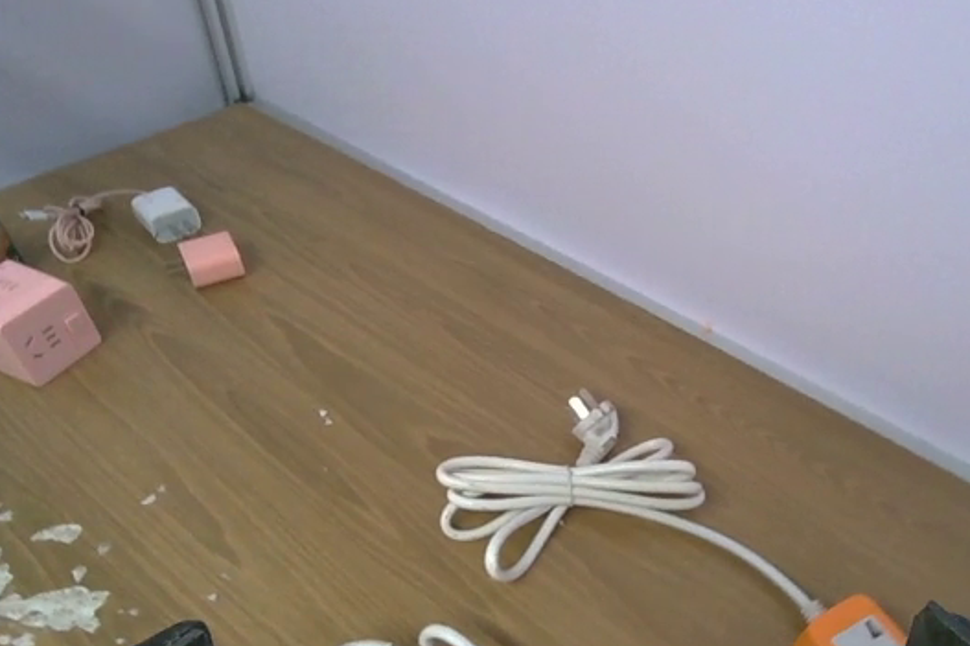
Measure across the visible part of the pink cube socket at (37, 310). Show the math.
Real span ≈ 7.6 cm
Opposite edges: (12, 374), (51, 276)
Span in the image = sqrt((51 - 12)^2 + (374 - 276)^2) = 105 px
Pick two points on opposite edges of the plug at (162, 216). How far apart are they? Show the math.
Real span ≈ 4.4 cm
Opposite edges: (145, 225), (191, 202)
Span in the image = sqrt((191 - 145)^2 + (225 - 202)^2) = 51 px
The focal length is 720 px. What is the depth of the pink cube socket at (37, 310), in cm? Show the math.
Distance = focal length * real span / span in the image = 720 * 7.6 / 105 = 52.1 cm
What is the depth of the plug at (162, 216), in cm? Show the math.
Distance = focal length * real span / span in the image = 720 * 4.4 / 51 = 62.1 cm
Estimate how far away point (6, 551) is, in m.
0.432
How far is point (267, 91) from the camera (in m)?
0.854
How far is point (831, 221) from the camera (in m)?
0.508
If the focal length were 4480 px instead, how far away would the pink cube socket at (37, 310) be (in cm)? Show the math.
Distance = focal length * real span / span in the image = 4480 * 7.6 / 105 = 324.3 cm
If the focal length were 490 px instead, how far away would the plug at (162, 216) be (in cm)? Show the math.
Distance = focal length * real span / span in the image = 490 * 4.4 / 51 = 42.3 cm
